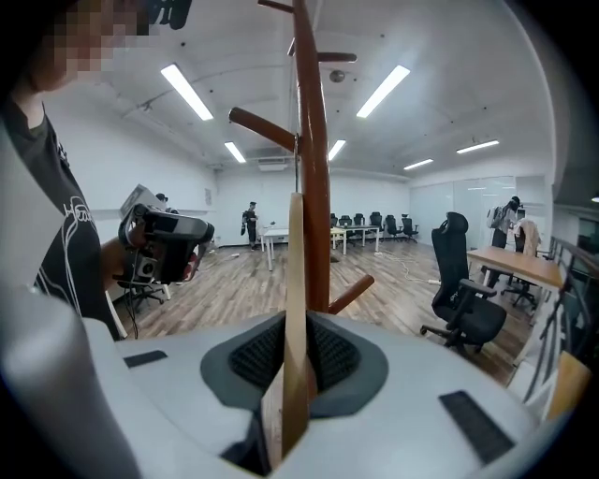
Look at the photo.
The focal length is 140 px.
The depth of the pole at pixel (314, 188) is 14 cm.
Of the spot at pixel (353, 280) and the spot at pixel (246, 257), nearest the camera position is the spot at pixel (353, 280).
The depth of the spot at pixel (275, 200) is 488 cm.
